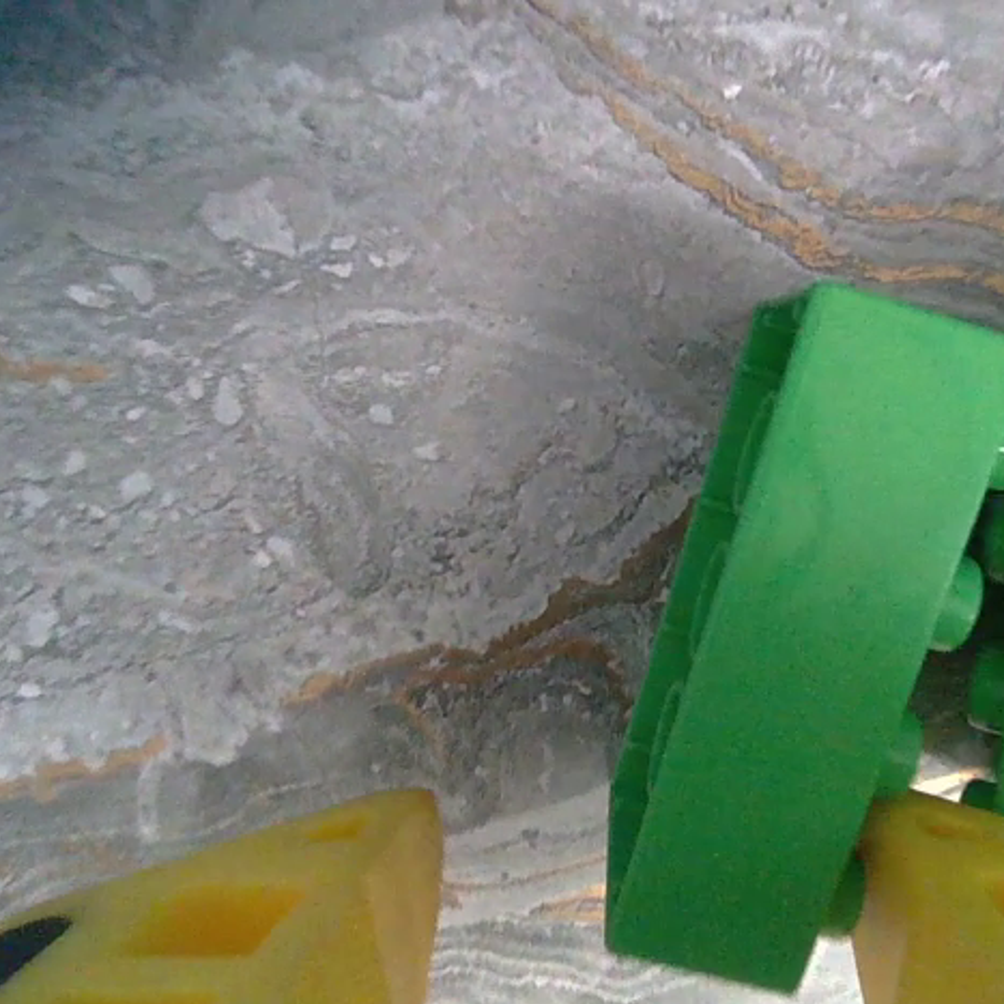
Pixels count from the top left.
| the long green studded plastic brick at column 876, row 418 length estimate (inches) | 2.4 |
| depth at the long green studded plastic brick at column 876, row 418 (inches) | 2.7 |
